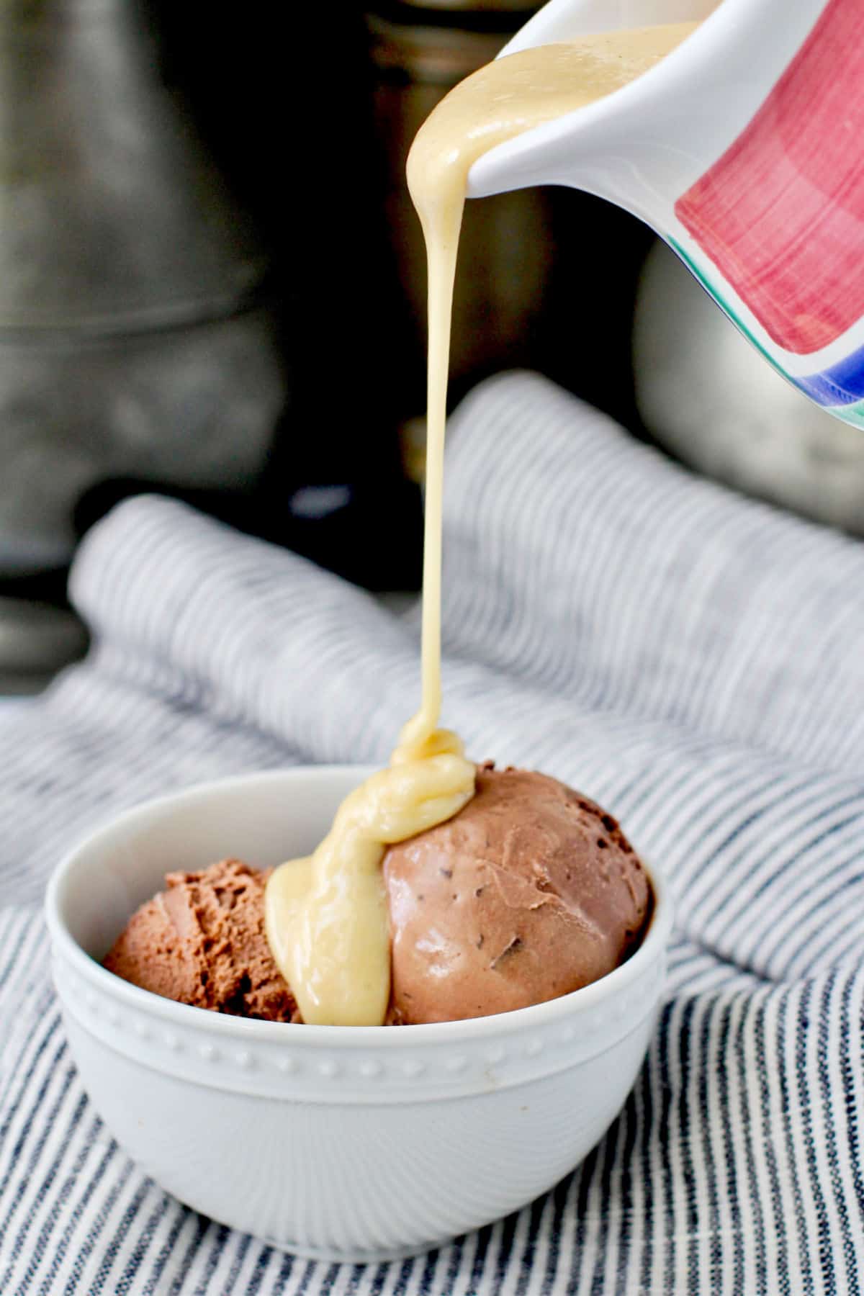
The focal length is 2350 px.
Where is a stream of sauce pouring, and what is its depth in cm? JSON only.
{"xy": [428, 754], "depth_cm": 46.3}
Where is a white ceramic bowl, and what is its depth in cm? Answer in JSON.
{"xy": [327, 1083], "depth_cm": 40.8}
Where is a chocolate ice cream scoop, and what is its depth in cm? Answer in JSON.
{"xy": [510, 901], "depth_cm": 43.8}
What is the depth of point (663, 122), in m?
0.373
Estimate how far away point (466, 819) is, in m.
0.451
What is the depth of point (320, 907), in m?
0.442
